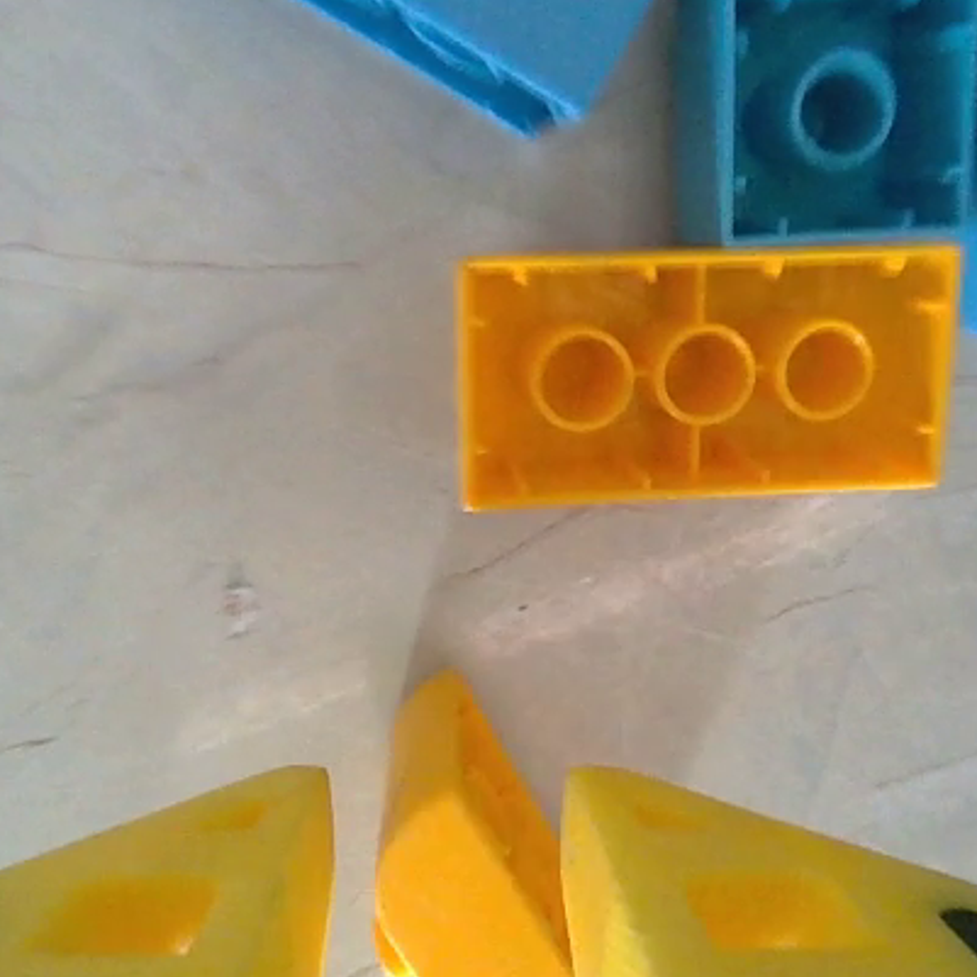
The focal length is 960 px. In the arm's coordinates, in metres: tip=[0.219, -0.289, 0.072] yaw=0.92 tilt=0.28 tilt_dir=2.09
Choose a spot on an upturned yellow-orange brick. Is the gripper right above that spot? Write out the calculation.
Upturned yellow-orange brick: pixel (710, 376)
Spot straight below the gripper: (403, 608)
Offset right in the image ≈ 0.039 m
Offset up in the image ≈ 0.037 m
Image right, in the arm's axes = (cos(yaw), sin(yaw)) = (cos(0.92), sin(0.92)) = (0.606, 0.796)
Image up, in the arm's axes = (-sin(yaw), cos(yaw)) = (-0.796, 0.606)
Move = offset right * image right + offset up * image up = 0.039 * (0.606, 0.796) + 0.037 * (-0.796, 0.606) = (-0.006, 0.053) m
New position = tip + move = (0.219, -0.289) + (-0.006, 0.053) = (0.213, -0.236) m
Length of the move = sqrt((-0.006)^2 + 0.053^2) = 0.053 m
Lined up (within 0.02 m)? 0.053 >= 0.02, so no
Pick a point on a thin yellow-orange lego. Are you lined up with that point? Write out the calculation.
Thin yellow-orange lego: pixel (466, 902)
Spot straight below the gripper: (403, 608)
Offset right in the image ≈ 0.005 m
Offset up in the image ≈ -0.028 m
Image right, in the arm's axes = (cos(yaw), sin(yaw)) = (cos(0.92), sin(0.92)) = (0.606, 0.796)
Image up, in the arm's axes = (-sin(yaw), cos(yaw)) = (-0.796, 0.606)
Move = offset right * image right + offset up * image up = 0.005 * (0.606, 0.796) + (-0.028) * (-0.796, 0.606) = (0.025, -0.013) m
New position = tip + move = (0.219, -0.289) + (0.025, -0.013) = (0.244, -0.302) m
Length of the move = sqrt(0.025^2 + (-0.013)^2) = 0.028 m
Lined up (within 0.02 m)? 0.028 >= 0.02, so no
